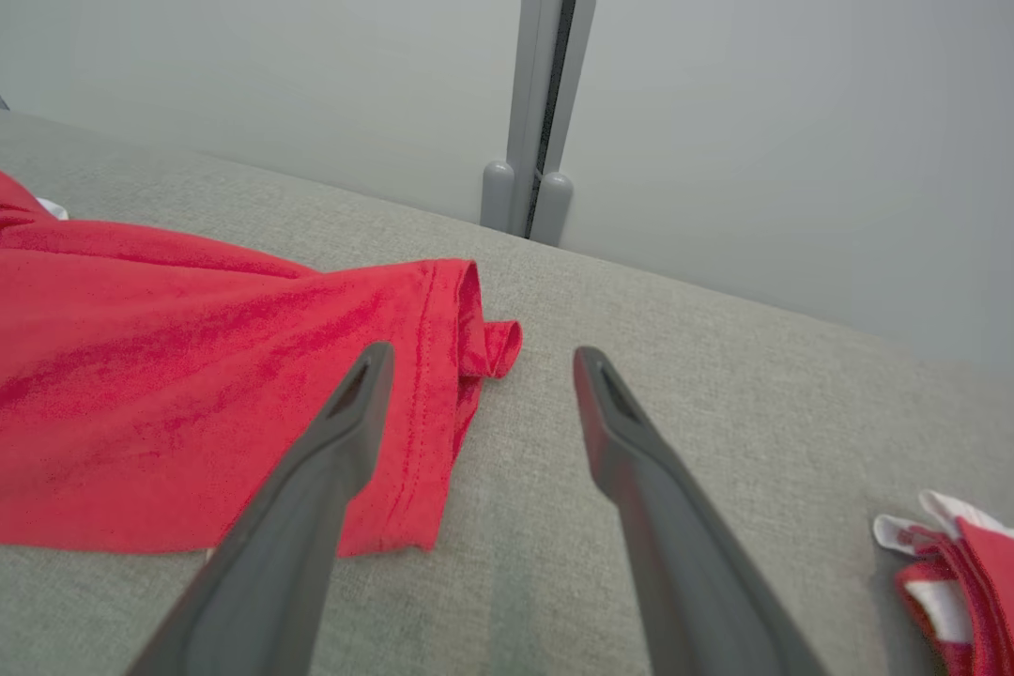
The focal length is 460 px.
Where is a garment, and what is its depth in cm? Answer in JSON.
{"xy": [124, 375], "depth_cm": 17.5}
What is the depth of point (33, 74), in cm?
70.2
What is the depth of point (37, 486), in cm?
15.5
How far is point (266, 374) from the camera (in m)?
0.179
